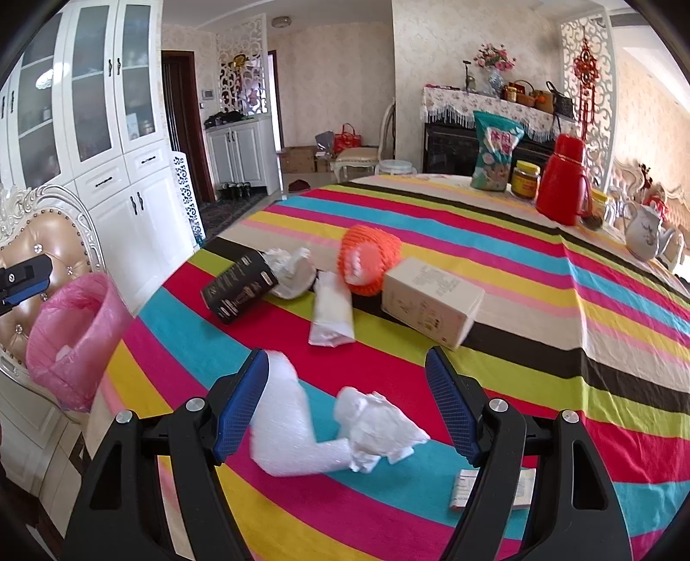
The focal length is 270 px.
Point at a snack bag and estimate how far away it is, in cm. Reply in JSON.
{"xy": [499, 135], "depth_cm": 56.0}
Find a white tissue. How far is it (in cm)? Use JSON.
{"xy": [377, 429], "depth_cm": 14.9}
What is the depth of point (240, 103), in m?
2.59
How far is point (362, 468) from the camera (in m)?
0.16
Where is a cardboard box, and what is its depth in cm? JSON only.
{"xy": [432, 300], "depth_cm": 24.5}
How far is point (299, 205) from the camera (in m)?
0.58
